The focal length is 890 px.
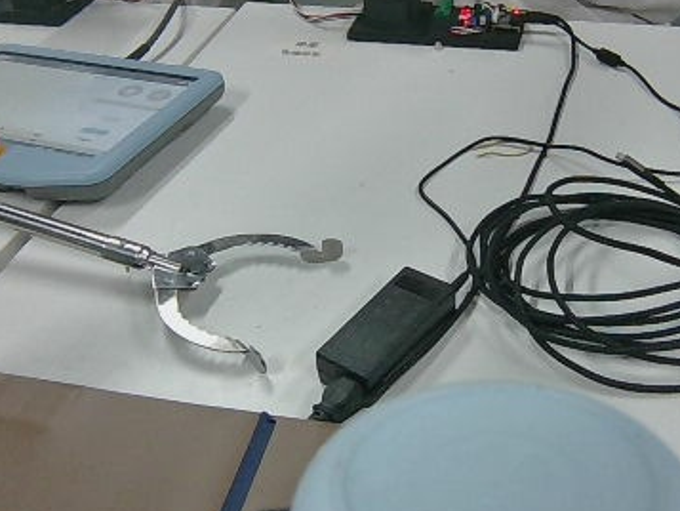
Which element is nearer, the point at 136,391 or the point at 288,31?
the point at 136,391

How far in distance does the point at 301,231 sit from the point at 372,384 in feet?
0.679

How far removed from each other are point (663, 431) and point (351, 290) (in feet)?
0.819

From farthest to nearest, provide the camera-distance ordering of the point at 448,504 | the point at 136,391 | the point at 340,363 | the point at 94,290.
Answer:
the point at 94,290 > the point at 136,391 > the point at 340,363 > the point at 448,504

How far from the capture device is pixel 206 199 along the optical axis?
790mm

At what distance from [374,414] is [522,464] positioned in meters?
0.025

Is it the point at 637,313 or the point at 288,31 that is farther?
the point at 288,31

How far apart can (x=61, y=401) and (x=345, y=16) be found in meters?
0.684

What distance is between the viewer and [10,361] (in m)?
0.654

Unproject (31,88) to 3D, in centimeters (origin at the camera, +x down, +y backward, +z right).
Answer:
(-16.8, -91.6, -30.8)

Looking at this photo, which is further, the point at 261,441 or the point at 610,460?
the point at 261,441

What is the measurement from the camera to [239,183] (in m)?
0.805

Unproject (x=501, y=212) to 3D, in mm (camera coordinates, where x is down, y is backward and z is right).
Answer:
(-35, -712, 132)

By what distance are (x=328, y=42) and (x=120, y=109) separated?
0.269 metres

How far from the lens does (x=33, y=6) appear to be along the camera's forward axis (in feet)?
3.629

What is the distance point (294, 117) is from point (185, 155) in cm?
11.5

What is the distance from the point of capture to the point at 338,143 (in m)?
0.843

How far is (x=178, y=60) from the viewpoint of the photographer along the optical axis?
100.9 cm

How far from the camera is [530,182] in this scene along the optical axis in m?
0.764

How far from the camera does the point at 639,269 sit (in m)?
0.658

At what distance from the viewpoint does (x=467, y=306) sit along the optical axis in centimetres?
64.6

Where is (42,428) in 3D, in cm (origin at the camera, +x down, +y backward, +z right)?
(9.3, -49.9, -16.0)

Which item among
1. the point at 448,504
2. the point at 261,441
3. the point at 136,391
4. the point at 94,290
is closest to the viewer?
the point at 448,504
